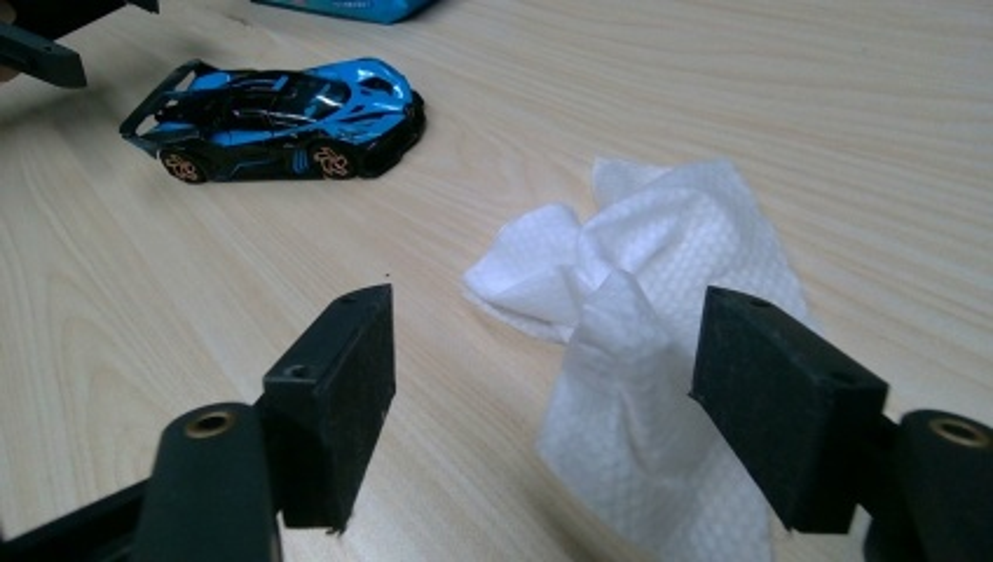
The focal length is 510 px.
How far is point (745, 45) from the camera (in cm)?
24.4
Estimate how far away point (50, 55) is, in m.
0.266
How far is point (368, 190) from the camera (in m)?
0.234
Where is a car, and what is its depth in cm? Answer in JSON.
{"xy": [326, 122], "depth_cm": 23.4}
